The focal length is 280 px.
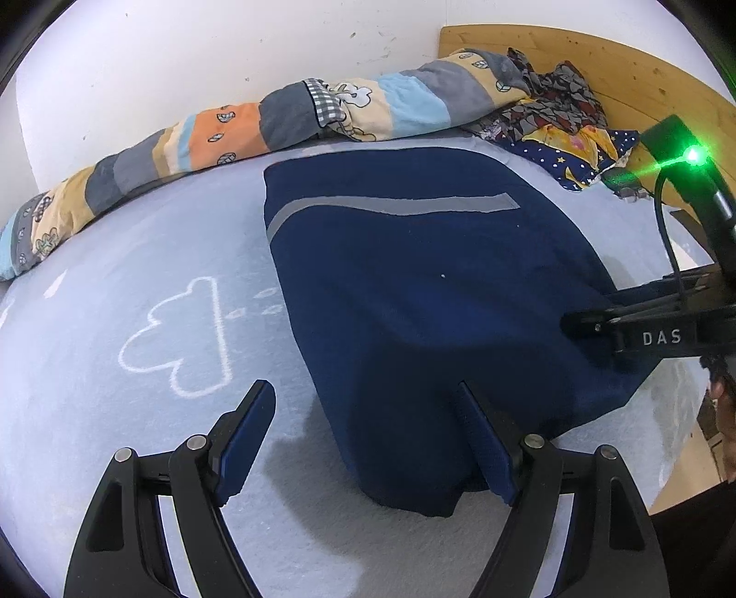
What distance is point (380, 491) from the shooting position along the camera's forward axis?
0.097 m

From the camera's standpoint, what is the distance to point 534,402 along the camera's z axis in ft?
0.374

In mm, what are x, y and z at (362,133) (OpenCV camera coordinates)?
(-10, -364, 511)

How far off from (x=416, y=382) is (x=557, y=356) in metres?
0.084

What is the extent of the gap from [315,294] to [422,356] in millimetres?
67

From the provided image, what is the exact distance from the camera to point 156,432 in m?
0.135

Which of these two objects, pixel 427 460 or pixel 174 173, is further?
pixel 174 173

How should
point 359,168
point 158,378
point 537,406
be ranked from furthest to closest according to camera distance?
1. point 359,168
2. point 158,378
3. point 537,406

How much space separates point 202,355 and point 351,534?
0.499 ft

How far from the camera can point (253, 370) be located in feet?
0.555

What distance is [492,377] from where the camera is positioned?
122mm

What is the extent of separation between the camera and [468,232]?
19.4 centimetres

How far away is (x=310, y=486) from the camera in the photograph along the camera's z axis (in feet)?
0.398

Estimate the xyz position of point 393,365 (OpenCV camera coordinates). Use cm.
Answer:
(1.2, 2.6, 12.5)

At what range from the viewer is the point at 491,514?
10.5 cm

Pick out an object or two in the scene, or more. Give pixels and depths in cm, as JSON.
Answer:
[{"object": "navy garment", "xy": [428, 295], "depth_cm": 15.2}]

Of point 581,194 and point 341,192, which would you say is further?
point 581,194

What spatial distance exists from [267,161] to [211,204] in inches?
7.13
